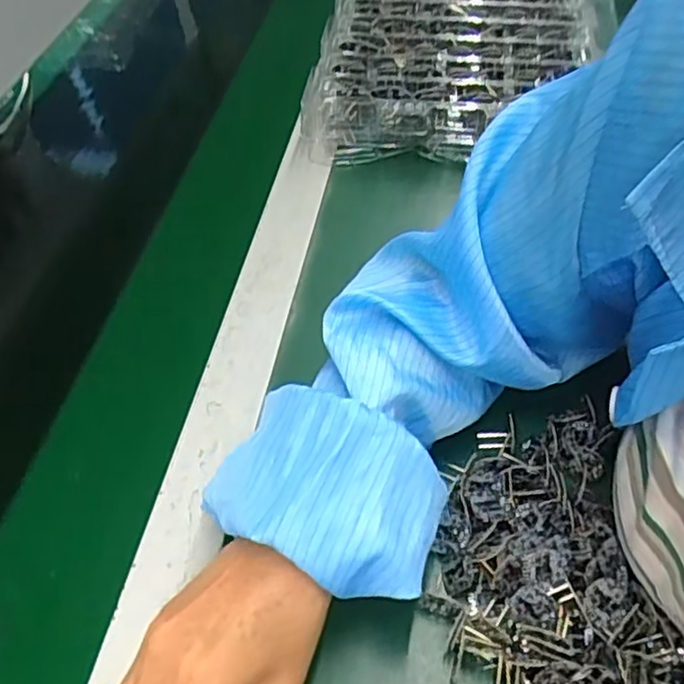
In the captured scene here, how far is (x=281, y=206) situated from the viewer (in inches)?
23.02

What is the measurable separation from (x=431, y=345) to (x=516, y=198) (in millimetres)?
100

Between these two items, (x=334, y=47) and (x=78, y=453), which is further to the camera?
(x=334, y=47)

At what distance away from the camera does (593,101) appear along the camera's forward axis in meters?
0.274

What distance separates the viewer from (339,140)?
62.6cm

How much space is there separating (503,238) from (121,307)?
1.215ft

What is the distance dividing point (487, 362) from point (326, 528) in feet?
0.448

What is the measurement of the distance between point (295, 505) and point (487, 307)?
0.153 meters

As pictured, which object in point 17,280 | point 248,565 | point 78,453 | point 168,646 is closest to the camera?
point 168,646

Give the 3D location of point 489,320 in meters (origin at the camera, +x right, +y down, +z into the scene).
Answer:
(0.084, -0.012, 0.376)

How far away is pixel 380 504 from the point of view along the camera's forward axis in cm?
32.0

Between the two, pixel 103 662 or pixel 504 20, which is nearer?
pixel 103 662

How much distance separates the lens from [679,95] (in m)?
0.239

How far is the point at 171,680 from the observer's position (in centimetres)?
28.5

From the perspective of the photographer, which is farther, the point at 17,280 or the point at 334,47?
the point at 17,280

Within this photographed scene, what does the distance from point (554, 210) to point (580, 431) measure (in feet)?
0.567

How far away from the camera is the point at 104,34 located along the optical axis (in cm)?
96.8

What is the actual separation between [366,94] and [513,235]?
0.335 meters

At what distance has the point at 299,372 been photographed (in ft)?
1.603

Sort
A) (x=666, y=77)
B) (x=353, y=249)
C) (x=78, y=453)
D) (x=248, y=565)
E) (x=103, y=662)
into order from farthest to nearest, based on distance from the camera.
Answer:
(x=353, y=249), (x=78, y=453), (x=103, y=662), (x=248, y=565), (x=666, y=77)

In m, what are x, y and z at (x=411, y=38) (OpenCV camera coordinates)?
(0.071, -0.310, 0.672)

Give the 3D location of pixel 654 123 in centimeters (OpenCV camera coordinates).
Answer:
(12.0, -8.4, 24.9)

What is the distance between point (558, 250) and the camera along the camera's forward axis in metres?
0.318
